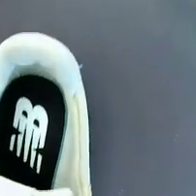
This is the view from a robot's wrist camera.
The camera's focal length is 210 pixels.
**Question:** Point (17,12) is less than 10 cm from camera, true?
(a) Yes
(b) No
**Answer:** (b) No

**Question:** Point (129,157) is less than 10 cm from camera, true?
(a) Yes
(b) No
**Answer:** (b) No

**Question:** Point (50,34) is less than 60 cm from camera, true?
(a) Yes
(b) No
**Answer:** (a) Yes

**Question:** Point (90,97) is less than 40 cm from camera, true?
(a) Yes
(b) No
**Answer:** (a) Yes

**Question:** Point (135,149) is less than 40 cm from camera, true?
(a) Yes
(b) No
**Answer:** (a) Yes

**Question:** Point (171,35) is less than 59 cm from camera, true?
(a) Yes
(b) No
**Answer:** (a) Yes

